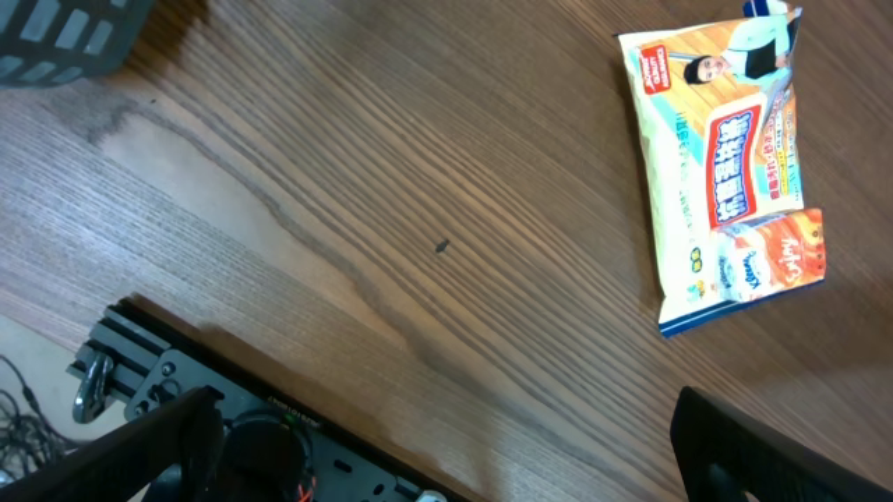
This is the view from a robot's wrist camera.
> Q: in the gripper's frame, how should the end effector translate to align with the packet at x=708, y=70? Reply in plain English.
Slide 16.6 cm right and 5.0 cm up.
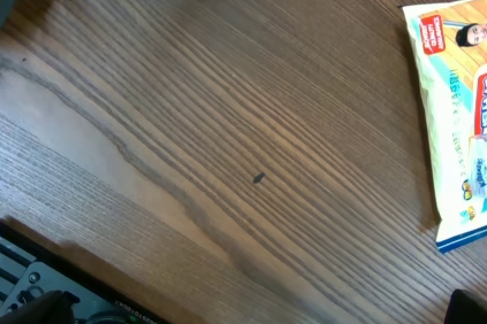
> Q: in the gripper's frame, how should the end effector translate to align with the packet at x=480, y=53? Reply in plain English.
Slide 17.4 cm right and 3.3 cm up.
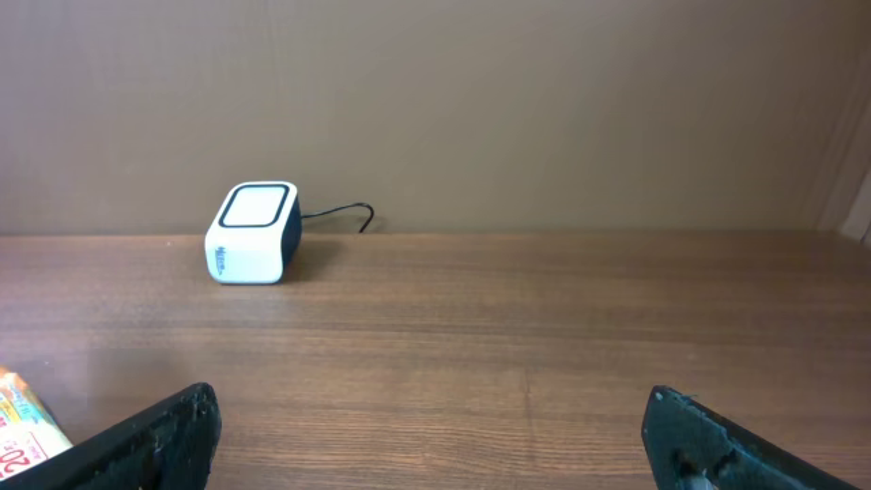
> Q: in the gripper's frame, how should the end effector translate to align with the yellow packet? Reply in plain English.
Slide 25.9 cm left and 16.5 cm down.
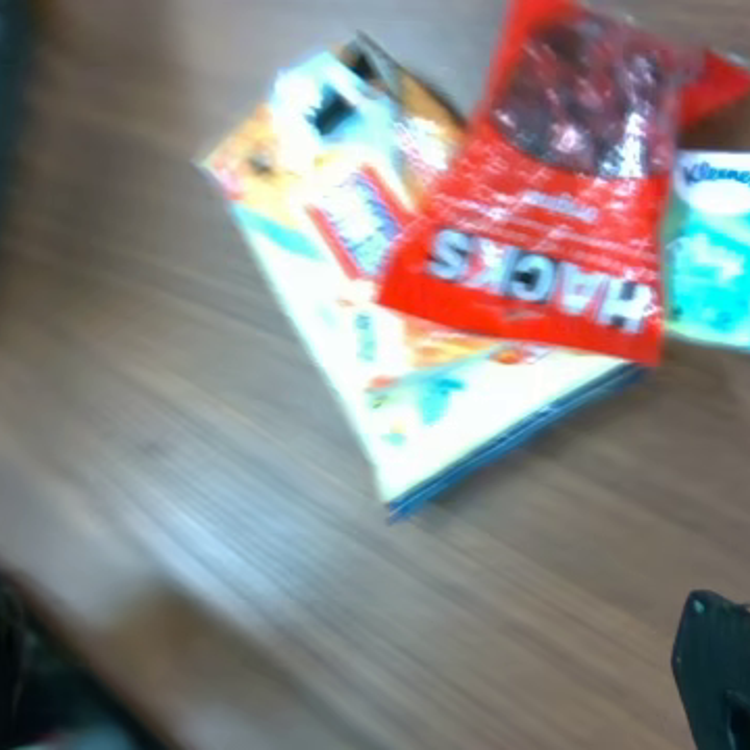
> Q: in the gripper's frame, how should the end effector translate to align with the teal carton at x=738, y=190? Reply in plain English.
Slide 14.7 cm right and 2.8 cm up.
